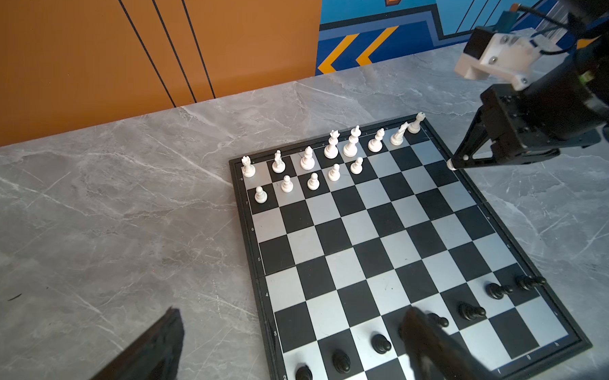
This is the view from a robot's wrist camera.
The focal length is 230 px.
- measured depth of the spot at pixel (447, 30): 0.497 m
- which nearer the spot at pixel (455, 188) or the spot at pixel (112, 280): the spot at pixel (112, 280)
- the spot at pixel (149, 249) vs the spot at pixel (367, 5) nearer: the spot at pixel (149, 249)
